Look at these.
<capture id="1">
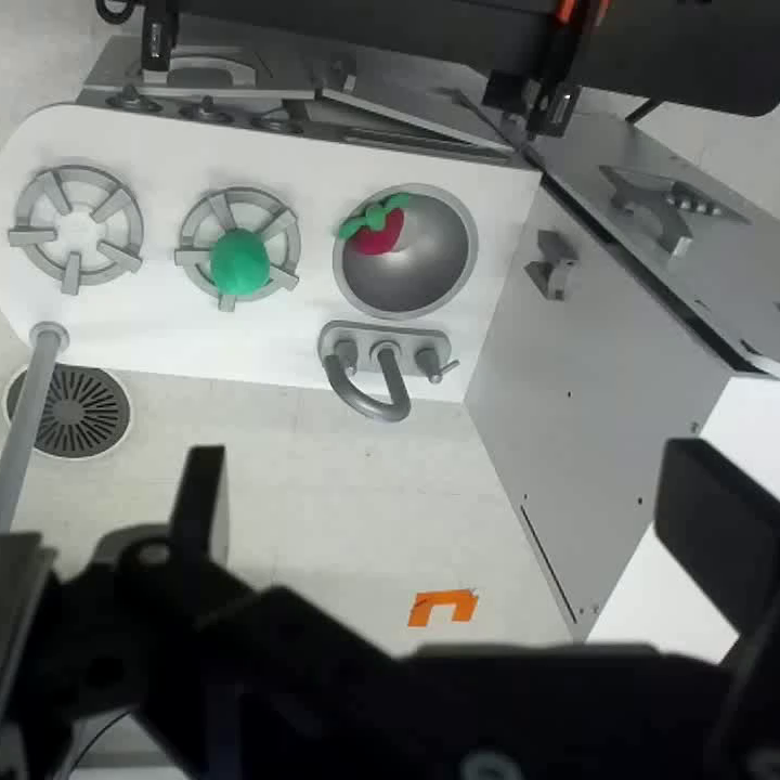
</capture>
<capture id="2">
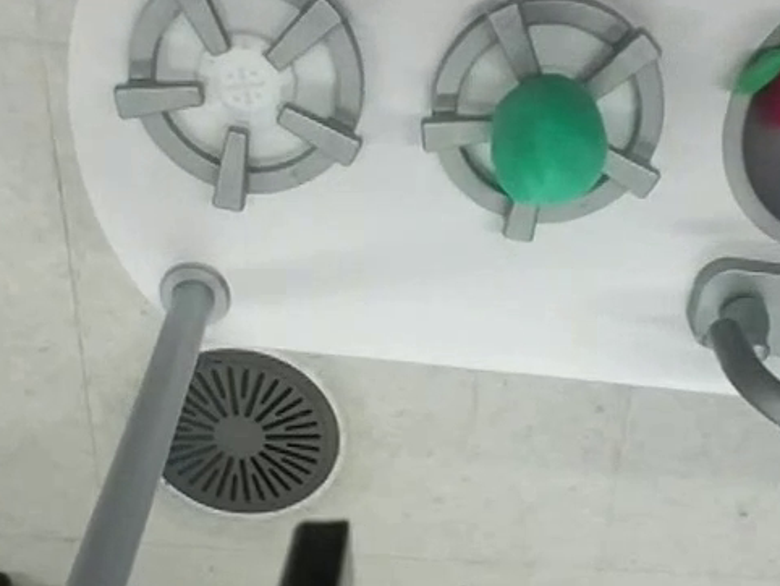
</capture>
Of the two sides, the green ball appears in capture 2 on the right.
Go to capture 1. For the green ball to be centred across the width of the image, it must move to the right.
